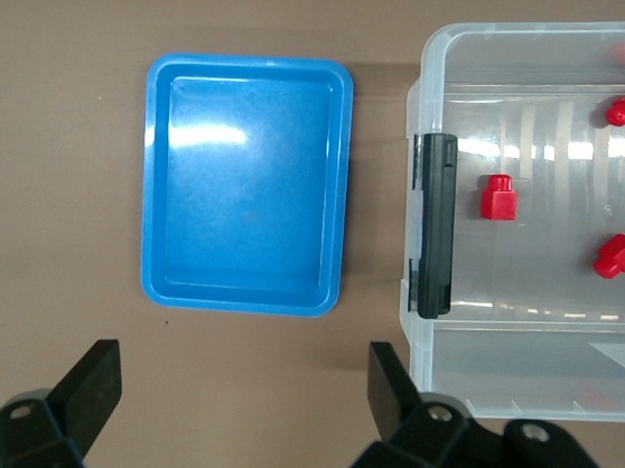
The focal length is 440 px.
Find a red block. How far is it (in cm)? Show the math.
Location: (500, 199)
Endpoints: (498, 175), (498, 220)
Size in the image = 220 - 175 = 45 px
Real size ≈ 5.7 cm
Depth = focal length * real size / size in the image = 440 * 5.7 / 45 = 55.7 cm
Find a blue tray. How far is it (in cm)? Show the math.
Location: (249, 132)
Endpoints: (238, 310), (251, 57)
Size in the image = sqrt((251 - 238)^2 + (310 - 57)^2) = 253 px
Real size ≈ 32.9 cm
Depth = focal length * real size / size in the image = 440 * 32.9 / 253 = 57.2 cm
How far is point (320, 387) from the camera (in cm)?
60.8
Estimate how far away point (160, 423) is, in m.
0.623
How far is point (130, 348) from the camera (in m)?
0.616
